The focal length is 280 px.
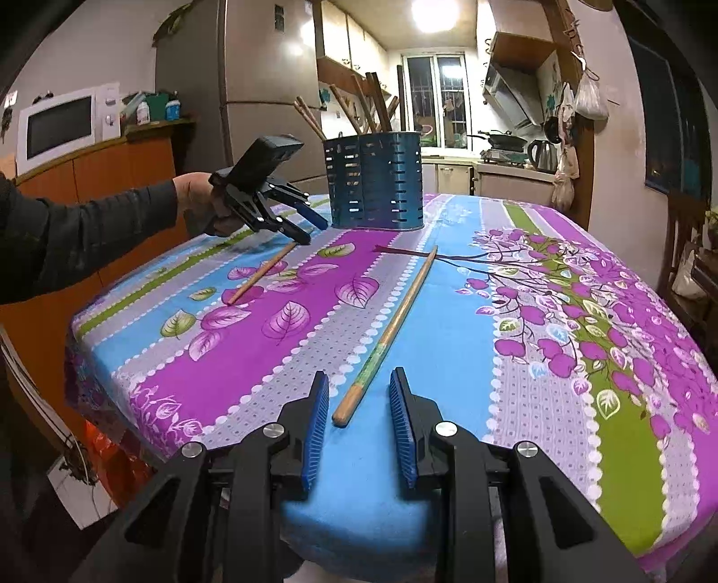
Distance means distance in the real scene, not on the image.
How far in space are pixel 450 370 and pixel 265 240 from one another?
1.145ft

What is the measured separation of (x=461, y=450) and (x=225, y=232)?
377mm

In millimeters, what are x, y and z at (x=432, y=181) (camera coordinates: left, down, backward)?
(-806, -1334, -2692)

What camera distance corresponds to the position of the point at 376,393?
0.422ft

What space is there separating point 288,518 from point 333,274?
8.31 inches

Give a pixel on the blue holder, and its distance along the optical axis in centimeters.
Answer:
(375, 184), 35.8 centimeters

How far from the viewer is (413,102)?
2738mm

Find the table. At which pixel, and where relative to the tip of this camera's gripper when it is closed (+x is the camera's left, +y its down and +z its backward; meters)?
[561, 404], offset (-0.099, 0.012, 0.027)

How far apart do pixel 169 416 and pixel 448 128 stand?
147.37 inches

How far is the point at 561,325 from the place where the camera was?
15.4 centimetres

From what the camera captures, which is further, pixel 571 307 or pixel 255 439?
pixel 571 307

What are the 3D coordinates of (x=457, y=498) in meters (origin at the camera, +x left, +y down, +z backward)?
(-0.025, 0.047, -0.052)

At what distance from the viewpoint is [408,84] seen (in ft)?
8.575

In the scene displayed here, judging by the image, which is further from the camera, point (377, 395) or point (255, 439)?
point (377, 395)

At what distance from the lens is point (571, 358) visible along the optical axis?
0.414 ft

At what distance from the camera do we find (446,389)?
0.410ft

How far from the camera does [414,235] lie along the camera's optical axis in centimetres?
34.9

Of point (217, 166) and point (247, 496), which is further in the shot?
point (217, 166)

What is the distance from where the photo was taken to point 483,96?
2295 mm
